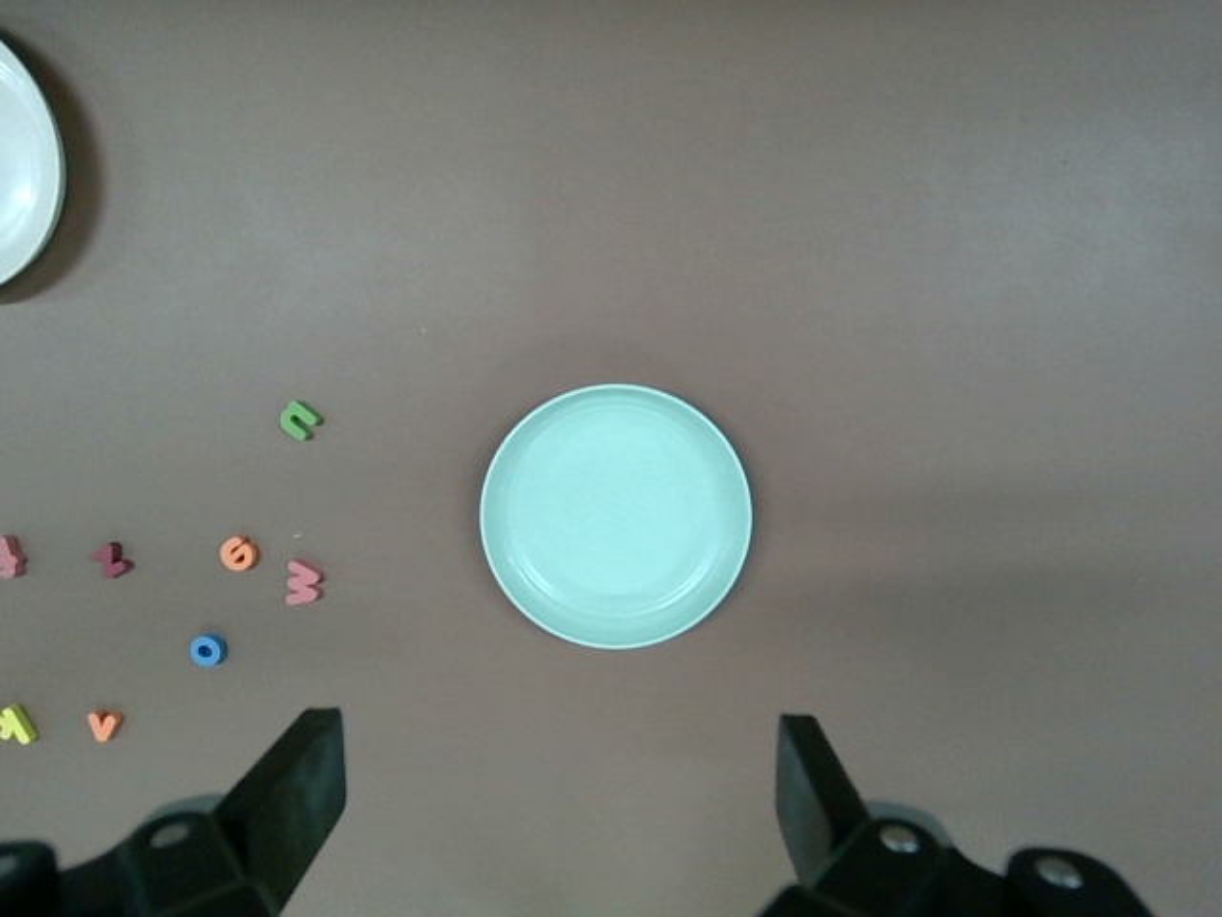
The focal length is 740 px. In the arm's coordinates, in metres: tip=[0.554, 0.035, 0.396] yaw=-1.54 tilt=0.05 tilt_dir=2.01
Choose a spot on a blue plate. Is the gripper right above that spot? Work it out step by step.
Blue plate: pixel (617, 497)
Going straight down, the gripper lands at: (618, 470)
Error right in the picture ≈ -0.001 m
Error up in the picture ≈ -0.021 m
Picture right, in the arm's axes = (cos(yaw), sin(yaw)) = (cos(-1.54), sin(-1.54)) = (0.031, -1.000)
Picture up, in the arm's axes = (-sin(yaw), cos(yaw)) = (1.000, 0.031)
Move = error right * picture right + error up * picture up = -0.001 * (0.031, -1.000) + (-0.021) * (1.000, 0.031) = (-0.021, 0.000) m
Goal = tip + move = (0.554, 0.035) + (-0.021, 0.000) = (0.533, 0.035) m
Distance to move = sqrt((-0.021)^2 + 0.000^2) = 0.021 m
Lined up (within 0.02 m)? 0.021 >= 0.02, so no
